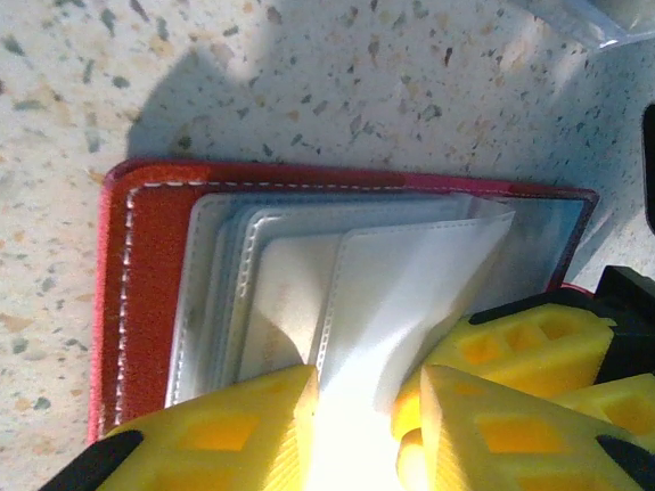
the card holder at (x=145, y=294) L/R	Left
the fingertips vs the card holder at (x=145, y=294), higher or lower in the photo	Lower
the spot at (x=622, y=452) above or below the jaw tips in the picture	Below
